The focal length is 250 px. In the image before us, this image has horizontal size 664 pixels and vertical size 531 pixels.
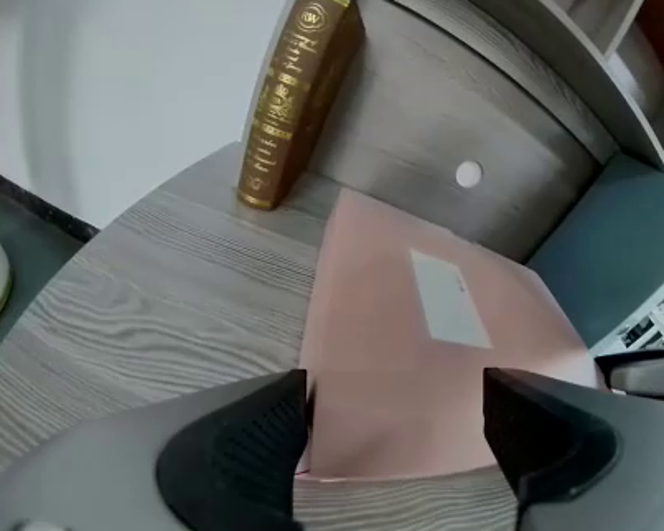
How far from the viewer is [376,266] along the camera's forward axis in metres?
0.14

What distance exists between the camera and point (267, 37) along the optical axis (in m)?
0.28

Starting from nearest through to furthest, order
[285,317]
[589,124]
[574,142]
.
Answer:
[285,317] → [589,124] → [574,142]

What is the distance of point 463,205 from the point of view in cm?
40.1

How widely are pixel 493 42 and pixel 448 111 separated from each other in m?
0.12

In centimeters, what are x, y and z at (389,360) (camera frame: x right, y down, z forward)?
(2.5, 4.4, 10.7)

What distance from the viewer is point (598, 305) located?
0.25 metres

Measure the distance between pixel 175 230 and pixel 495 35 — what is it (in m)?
0.45

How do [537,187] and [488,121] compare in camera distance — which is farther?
[537,187]

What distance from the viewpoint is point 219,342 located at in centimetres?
16.5

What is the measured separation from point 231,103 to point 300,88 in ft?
0.72

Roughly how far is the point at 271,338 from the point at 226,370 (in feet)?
0.12

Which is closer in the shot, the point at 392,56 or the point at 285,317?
the point at 285,317

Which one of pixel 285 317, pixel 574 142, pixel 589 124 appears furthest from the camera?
pixel 574 142

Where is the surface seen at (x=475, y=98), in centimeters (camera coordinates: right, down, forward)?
(20.2, -25.4, 28.2)

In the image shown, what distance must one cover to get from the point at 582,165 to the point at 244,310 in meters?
0.58

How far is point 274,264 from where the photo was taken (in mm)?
230

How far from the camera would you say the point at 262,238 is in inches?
9.78

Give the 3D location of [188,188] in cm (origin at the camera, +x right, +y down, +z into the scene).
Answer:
(-16.0, -8.1, 25.9)

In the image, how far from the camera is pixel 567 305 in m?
0.31

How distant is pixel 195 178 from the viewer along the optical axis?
0.903 ft

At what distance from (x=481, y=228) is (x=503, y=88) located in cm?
26.1

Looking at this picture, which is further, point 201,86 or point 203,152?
point 203,152
